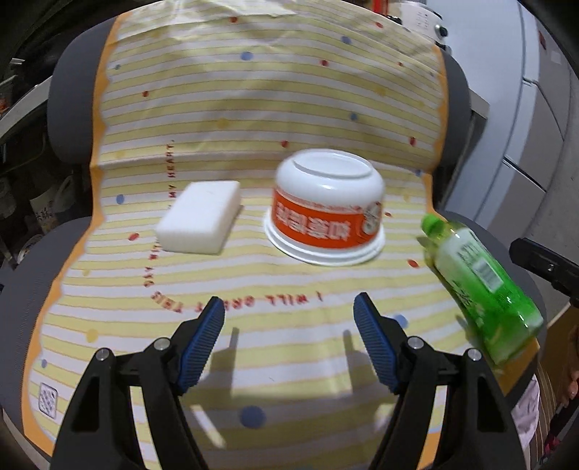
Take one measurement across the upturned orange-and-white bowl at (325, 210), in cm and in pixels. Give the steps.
Real size ≈ 11.2 cm
Opposite edges: (272, 205), (382, 209)
Size in pixels = √((382 - 272)² + (209 - 205)²) = 110 px
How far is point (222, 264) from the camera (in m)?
0.20
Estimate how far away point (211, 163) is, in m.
0.27
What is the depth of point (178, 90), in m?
0.21
